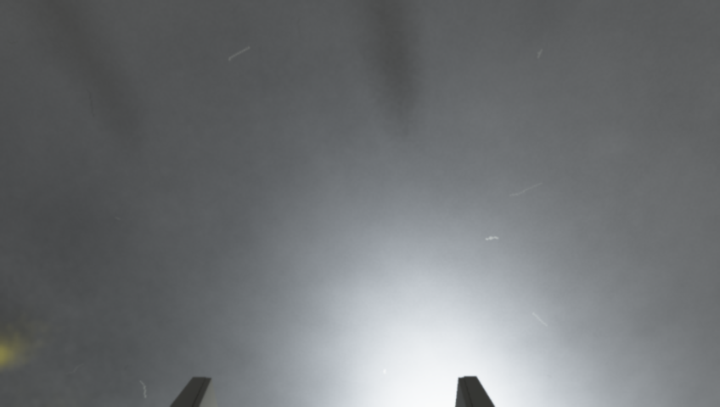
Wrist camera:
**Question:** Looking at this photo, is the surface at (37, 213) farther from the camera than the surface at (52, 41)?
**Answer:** Yep

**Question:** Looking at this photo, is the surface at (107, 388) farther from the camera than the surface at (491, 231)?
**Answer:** Yep

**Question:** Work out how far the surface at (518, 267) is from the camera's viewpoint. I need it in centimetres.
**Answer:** Around 16.2 cm

